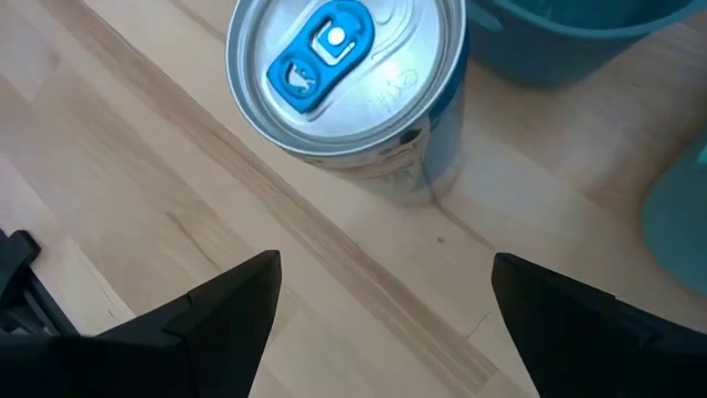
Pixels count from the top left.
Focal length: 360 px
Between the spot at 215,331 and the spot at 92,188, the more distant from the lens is the spot at 92,188.
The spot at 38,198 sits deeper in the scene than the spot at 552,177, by 9.8 cm.
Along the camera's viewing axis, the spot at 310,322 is 21.0 cm out.
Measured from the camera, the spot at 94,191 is 26.4 cm away.
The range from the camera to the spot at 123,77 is 26.7 cm.
